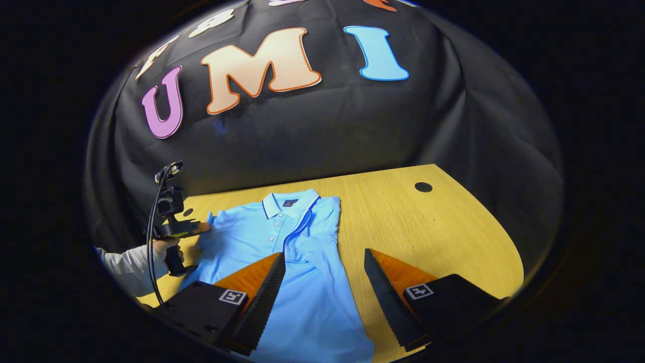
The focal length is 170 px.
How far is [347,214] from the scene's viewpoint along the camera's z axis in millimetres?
383

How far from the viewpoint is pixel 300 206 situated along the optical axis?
42.5 centimetres

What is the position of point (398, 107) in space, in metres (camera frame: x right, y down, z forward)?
(0.240, -0.281, 0.417)

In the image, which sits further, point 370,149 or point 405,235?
point 370,149

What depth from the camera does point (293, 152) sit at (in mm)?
490

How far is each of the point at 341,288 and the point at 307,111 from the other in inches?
19.02

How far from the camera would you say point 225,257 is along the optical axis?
0.289 metres

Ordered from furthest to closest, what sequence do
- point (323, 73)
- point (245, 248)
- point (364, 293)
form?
point (323, 73) > point (245, 248) > point (364, 293)

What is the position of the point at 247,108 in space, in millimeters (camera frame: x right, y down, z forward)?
(-223, -256, 386)

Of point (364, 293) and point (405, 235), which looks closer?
point (364, 293)

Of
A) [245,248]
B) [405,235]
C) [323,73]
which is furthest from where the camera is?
[323,73]

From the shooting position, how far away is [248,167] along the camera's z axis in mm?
512

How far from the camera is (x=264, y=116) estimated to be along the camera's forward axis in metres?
0.410

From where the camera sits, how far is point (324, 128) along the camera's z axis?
1.474 ft

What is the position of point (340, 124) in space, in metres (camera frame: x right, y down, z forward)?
(0.053, -0.204, 0.446)

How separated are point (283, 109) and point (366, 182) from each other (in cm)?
35.5

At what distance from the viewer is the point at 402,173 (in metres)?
0.506

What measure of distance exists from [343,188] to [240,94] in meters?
0.457

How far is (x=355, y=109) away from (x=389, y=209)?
0.331 meters

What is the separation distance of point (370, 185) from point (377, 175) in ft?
0.218

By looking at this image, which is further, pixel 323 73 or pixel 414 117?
pixel 414 117

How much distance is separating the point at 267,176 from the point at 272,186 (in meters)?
0.047

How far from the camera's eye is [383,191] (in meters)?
0.436
